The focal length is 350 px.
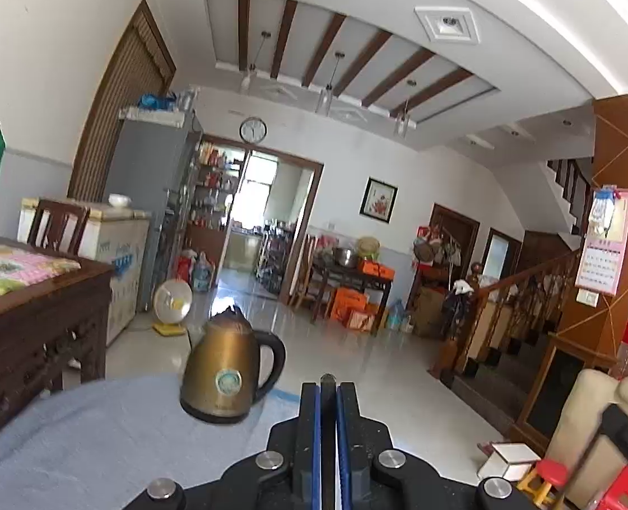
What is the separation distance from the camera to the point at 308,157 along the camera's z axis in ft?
15.62

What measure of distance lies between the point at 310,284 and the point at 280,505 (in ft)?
15.33

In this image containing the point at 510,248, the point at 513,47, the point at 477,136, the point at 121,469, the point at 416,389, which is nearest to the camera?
the point at 121,469

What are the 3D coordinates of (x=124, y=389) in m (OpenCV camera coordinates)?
(-0.414, 0.275, 0.619)

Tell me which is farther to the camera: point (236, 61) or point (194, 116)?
point (236, 61)

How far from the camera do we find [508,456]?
1.37m

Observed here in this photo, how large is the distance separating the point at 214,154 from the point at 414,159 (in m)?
2.94

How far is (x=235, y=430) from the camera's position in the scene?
60.5 centimetres

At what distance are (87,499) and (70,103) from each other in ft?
7.71

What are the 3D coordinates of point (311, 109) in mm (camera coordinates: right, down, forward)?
(-39, -2057, 4531)

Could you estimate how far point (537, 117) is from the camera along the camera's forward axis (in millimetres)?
2968

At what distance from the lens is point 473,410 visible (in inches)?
97.65

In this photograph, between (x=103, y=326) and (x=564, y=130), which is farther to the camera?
(x=564, y=130)

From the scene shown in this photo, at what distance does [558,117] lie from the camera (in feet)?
8.92

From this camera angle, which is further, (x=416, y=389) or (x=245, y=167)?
(x=245, y=167)

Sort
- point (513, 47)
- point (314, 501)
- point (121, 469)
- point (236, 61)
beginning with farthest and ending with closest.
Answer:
1. point (236, 61)
2. point (513, 47)
3. point (121, 469)
4. point (314, 501)

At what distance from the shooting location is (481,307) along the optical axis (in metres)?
3.00

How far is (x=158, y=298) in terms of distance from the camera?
8.083 ft

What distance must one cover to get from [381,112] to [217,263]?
9.719 feet

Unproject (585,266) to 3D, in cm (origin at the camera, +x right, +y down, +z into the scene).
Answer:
(178.4, 0.4, 174.9)

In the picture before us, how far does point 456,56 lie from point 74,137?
2922mm

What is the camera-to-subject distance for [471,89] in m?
2.81

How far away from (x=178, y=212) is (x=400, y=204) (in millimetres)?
3180
